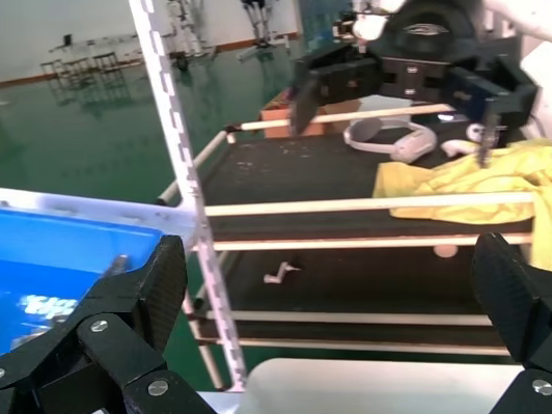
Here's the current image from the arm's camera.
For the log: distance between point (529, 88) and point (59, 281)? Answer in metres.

0.556 m

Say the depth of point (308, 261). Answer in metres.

1.694 m

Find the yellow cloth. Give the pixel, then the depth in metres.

(504, 178), 1.073 m

